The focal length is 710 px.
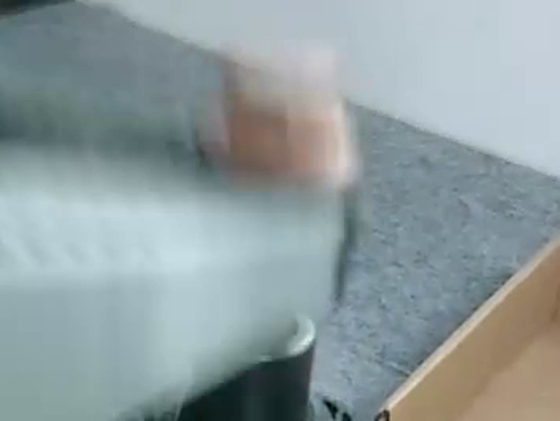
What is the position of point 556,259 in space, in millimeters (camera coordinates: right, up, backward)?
(118, -21, -305)

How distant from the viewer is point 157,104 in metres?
0.547

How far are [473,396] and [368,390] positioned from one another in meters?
0.043

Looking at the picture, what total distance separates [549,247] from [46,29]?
0.525 meters

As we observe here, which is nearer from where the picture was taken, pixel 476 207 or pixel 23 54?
pixel 476 207

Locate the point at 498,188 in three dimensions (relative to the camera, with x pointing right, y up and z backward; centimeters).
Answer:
(14.2, 1.4, -46.4)

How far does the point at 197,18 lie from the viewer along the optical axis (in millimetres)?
655

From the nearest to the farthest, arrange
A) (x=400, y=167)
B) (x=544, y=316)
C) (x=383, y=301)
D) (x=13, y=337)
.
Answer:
(x=13, y=337) → (x=544, y=316) → (x=383, y=301) → (x=400, y=167)

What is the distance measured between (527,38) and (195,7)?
306 millimetres

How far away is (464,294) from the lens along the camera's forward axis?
36.1 cm

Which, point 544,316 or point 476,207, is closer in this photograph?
point 544,316

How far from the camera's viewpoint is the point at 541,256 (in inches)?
11.58

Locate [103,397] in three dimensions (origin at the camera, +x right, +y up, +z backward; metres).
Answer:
(-0.018, -0.020, -0.074)

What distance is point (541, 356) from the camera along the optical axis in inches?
12.43

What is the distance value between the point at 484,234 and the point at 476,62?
138 mm

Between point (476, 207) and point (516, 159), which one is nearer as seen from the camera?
point (476, 207)

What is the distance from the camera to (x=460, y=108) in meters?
0.510

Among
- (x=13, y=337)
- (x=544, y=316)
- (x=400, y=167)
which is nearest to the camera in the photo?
(x=13, y=337)

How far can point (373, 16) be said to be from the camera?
0.532m

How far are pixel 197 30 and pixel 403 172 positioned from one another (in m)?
0.278

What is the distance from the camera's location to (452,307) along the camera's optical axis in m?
0.351

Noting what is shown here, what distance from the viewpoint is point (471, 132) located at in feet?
1.675

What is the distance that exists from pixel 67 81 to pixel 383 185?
0.883ft
